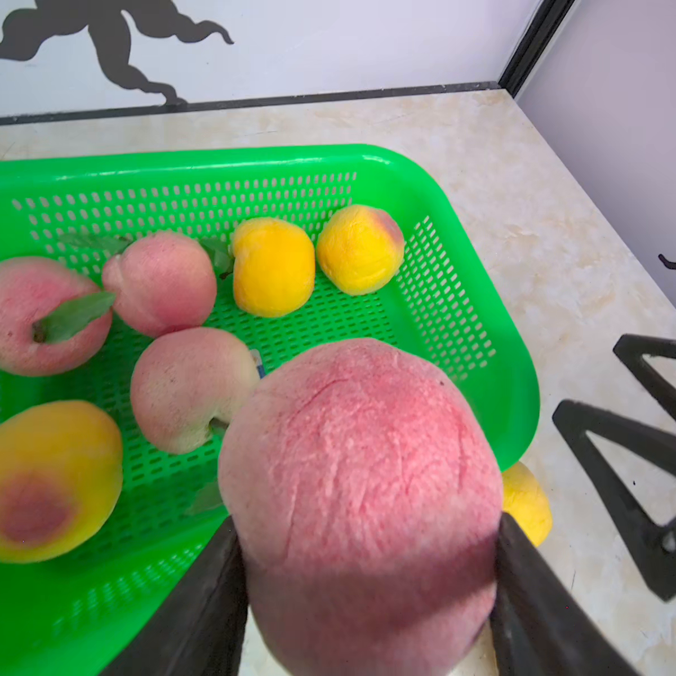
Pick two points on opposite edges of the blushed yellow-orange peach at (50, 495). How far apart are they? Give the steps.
Real size ≈ 7.1 cm
Edges: (10, 418), (76, 546)
Apparent size = sqrt((76 - 10)^2 + (546 - 418)^2) = 144 px
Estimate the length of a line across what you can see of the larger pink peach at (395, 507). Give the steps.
Real size ≈ 5.7 cm
Edges: (227, 507), (501, 507)
Apparent size = 501 - 227 = 274 px
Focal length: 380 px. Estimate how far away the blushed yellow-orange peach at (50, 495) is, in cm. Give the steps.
Depth = focal length * real size / apparent size = 380 * 7.1 / 144 = 18.7 cm
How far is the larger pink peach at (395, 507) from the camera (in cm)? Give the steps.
Depth = focal length * real size / apparent size = 380 * 5.7 / 274 = 7.9 cm
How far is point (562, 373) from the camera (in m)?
0.404
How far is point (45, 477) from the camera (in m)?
0.183
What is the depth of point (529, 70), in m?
0.646
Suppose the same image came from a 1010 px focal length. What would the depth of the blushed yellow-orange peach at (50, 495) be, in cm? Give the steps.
Depth = focal length * real size / apparent size = 1010 * 7.1 / 144 = 49.8 cm
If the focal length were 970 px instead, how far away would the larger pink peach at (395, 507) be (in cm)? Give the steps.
Depth = focal length * real size / apparent size = 970 * 5.7 / 274 = 20.2 cm
